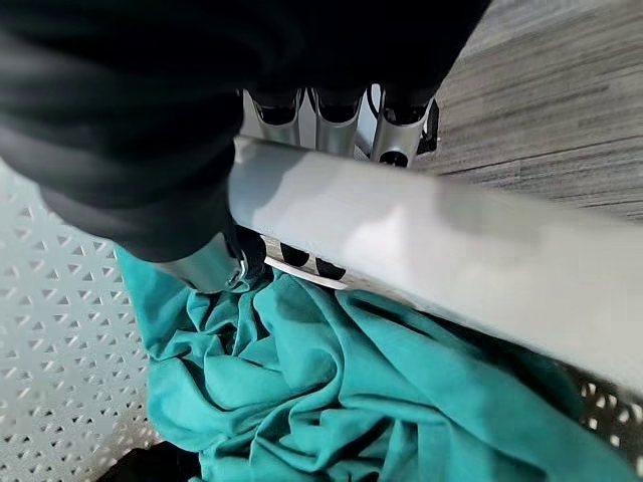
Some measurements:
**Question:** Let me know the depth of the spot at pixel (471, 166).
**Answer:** 0.668 m

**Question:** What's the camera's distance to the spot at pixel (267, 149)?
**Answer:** 0.088 m

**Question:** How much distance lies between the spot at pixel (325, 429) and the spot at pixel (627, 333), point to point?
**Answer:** 0.103 m

